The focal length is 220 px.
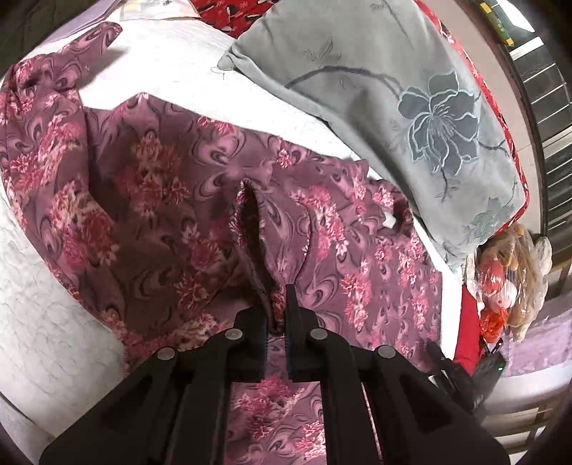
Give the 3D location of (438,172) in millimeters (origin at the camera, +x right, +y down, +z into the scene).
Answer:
(248, -94, 260)

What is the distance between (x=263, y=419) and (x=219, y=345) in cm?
11.3

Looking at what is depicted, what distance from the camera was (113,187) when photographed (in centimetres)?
11.2

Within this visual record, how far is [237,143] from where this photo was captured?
173mm

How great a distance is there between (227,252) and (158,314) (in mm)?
61

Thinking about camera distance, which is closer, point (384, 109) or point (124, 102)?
point (124, 102)

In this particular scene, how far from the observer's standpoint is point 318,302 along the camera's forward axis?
6.29 inches

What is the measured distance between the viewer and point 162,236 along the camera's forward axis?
12.4 centimetres

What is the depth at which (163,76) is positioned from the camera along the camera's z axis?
0.545ft

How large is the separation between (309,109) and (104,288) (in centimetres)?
28.6

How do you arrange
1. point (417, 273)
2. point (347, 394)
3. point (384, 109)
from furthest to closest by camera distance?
point (417, 273), point (384, 109), point (347, 394)

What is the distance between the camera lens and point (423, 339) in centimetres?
25.8

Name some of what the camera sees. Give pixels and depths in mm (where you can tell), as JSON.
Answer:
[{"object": "white bedspread", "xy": [47, 322]}, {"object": "floral garment", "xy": [150, 200], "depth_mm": 131}, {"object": "grey pillow", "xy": [393, 107], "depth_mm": 213}]

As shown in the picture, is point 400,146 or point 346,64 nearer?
point 346,64

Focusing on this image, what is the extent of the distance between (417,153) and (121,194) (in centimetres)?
34.2

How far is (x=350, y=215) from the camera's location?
0.210 meters

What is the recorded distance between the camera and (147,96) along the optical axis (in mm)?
112

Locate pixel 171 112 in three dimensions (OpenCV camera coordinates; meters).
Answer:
(-0.078, -0.090, 0.132)
